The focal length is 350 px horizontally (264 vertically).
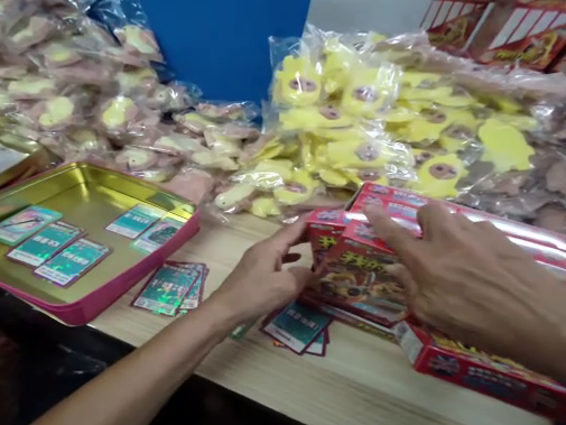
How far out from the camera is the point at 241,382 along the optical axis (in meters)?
0.353

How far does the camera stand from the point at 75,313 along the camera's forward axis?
14.08 inches

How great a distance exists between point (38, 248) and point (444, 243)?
0.466m

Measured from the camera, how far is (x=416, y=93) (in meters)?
0.579

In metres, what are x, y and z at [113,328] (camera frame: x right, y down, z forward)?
(-0.192, 0.174, 0.375)

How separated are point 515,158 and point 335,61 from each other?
323 mm

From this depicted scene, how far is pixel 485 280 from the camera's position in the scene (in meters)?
0.237

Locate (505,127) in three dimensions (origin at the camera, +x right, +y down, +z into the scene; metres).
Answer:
(0.328, -0.170, 0.581)

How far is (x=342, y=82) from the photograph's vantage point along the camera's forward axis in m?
0.534

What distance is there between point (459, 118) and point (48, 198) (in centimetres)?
69.0

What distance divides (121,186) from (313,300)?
39.1 cm

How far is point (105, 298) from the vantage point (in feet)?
1.242

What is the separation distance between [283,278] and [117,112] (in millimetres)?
501

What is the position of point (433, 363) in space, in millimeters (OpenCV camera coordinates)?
(115, 157, 295)

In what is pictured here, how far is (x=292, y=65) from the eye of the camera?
50.8cm

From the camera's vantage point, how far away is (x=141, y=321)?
38.8cm

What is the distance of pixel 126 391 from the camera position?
0.811 ft
